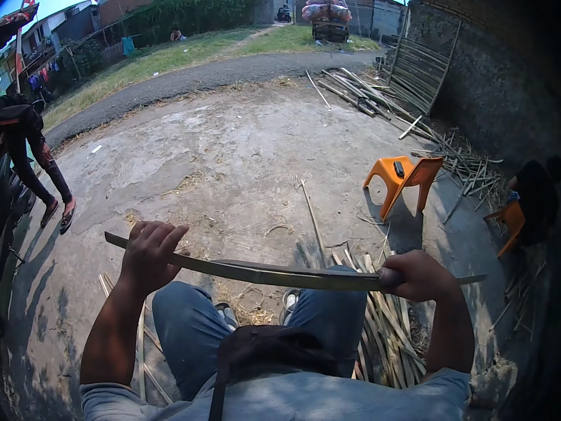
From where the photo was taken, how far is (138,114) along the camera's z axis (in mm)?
1664

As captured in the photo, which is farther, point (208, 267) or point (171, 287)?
point (171, 287)

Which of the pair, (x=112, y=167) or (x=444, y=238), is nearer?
(x=444, y=238)

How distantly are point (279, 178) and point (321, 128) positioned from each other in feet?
2.21

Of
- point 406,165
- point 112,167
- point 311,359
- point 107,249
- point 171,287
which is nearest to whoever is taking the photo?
point 311,359

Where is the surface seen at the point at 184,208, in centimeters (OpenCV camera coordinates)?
(-49.3, -1.0, 103.7)

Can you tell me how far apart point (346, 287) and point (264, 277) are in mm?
139

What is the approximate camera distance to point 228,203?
110.0cm

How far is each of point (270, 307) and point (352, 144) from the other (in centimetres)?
123.4

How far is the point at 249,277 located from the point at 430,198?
1394 mm

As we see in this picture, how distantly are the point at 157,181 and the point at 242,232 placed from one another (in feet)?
2.11

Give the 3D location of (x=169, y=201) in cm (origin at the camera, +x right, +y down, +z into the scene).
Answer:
(-60.1, -5.3, 106.2)

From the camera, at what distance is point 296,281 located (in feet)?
1.08

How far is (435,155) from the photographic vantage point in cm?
158.0

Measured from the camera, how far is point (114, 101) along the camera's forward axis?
1.73m

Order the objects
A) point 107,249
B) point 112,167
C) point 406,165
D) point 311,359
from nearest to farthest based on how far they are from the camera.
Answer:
1. point 311,359
2. point 107,249
3. point 406,165
4. point 112,167

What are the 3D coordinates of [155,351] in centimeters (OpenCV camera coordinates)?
(-49.2, 57.1, 62.1)

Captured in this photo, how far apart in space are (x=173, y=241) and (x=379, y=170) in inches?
42.76

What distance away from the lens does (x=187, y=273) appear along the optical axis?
841 millimetres

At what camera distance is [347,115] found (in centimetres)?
175.0

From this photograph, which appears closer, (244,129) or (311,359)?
(311,359)

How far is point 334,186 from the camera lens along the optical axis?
121.6cm

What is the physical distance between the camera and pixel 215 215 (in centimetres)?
104.2
